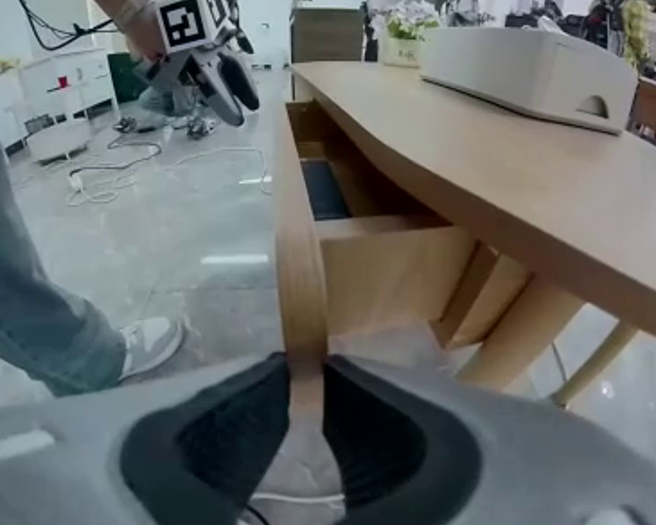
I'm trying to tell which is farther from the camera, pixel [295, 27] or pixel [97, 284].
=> pixel [295, 27]
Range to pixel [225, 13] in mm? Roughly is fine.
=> 259 millimetres
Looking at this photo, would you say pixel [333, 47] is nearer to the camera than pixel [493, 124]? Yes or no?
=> no
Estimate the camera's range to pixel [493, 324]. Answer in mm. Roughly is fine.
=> 174 millimetres
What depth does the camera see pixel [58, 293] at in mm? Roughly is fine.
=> 314 millimetres
